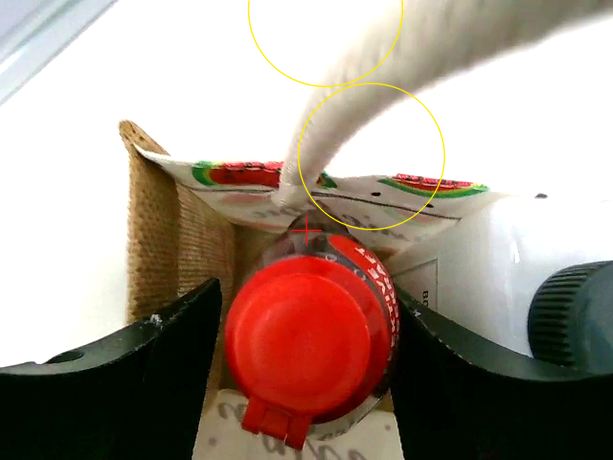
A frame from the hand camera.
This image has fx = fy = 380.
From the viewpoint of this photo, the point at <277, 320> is 86 millimeters away.
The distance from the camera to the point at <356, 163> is 274 millimeters.
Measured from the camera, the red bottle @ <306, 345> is 85 millimeters away.
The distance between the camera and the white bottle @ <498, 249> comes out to 102 millimeters.
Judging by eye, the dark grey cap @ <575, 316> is 81 millimeters from the camera.
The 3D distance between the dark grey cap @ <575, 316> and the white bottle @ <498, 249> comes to 26 millimeters.
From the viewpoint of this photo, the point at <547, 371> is 64 millimeters away.
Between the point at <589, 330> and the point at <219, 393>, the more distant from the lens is the point at <219, 393>.
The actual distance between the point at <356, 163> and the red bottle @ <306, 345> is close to 207 millimeters.
